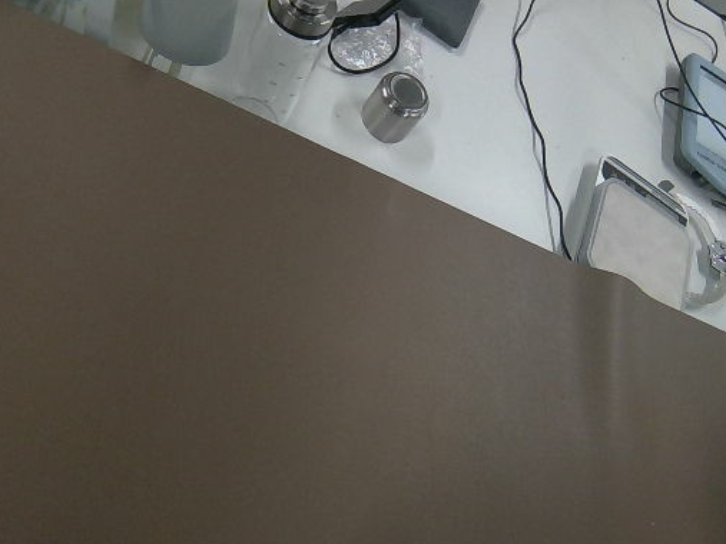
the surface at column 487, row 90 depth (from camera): 0.805 metres
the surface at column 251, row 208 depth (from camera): 0.493 metres
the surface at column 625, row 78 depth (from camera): 0.932 metres
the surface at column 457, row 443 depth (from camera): 0.491 metres
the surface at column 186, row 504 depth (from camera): 0.401 metres
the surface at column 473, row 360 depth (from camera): 0.524 metres
